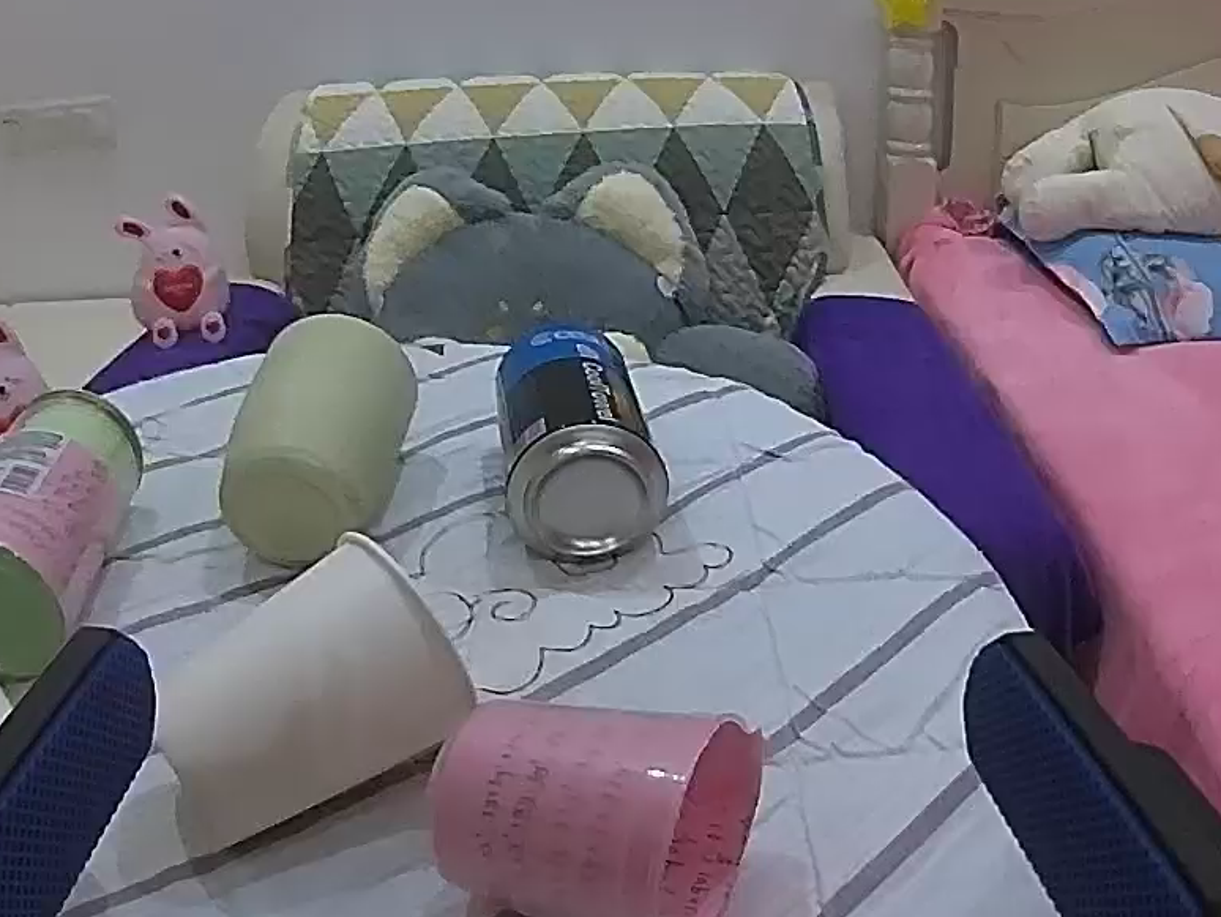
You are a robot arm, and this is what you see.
(1) A horizontal scan of the image sees the pink cup at 611,824 before the pale green roll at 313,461. At which edge, right or left, does the scan finish?
Solution: Left.
(2) Would the pink cup at 611,824 need a longer hook than the pale green roll to pull it in to the camera?
Solution: No.
(3) Which side of the image is free of the pale green roll, right or left?
Solution: Right.
(4) Moving straight from the camera at a steady speed, which of the pink cup at 611,824 or the pale green roll would be reached later?
Solution: The pale green roll.
